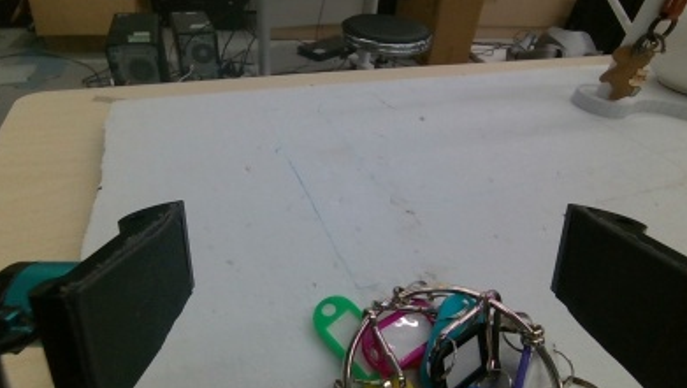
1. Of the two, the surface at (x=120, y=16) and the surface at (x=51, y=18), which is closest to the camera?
Looks like the surface at (x=120, y=16).
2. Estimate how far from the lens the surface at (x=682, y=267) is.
Its depth is about 64 mm.
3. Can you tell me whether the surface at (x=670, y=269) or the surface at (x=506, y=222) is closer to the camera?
The surface at (x=670, y=269), by the look of it.
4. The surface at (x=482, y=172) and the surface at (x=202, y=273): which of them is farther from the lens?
It would be the surface at (x=482, y=172).
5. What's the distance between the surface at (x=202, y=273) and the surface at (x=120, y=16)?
roughly 1683 mm
